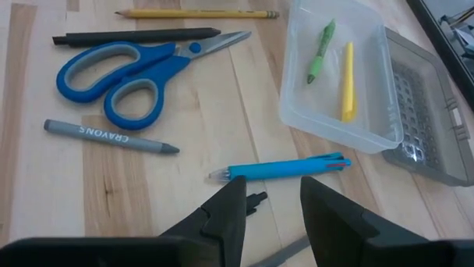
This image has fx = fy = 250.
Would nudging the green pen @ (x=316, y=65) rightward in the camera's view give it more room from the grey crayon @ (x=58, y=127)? Yes
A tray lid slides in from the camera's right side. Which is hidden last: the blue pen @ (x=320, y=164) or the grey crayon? The grey crayon
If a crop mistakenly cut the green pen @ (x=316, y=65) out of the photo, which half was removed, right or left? Right
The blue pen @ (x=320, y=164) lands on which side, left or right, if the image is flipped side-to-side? Left
